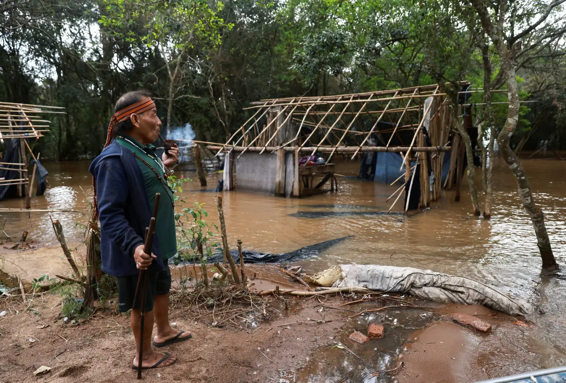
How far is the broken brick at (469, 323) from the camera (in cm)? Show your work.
Endpoints: (452, 314), (491, 330)
Physical span ~ 35.4 cm
Apparent span = sqrt((491 - 452)**2 + (330 - 314)**2) = 42 px
Focal length ~ 380 px
Distance = focal length * physical span / apparent span = 380 * 35.4 / 42 = 320.3 cm
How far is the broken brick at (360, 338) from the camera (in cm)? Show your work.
Endpoints: (350, 333), (367, 340)
Physical span ~ 14.8 cm
Apparent span = sqrt((367 - 350)**2 + (340 - 333)**2) = 18 px
Distance = focal length * physical span / apparent span = 380 * 14.8 / 18 = 312.4 cm
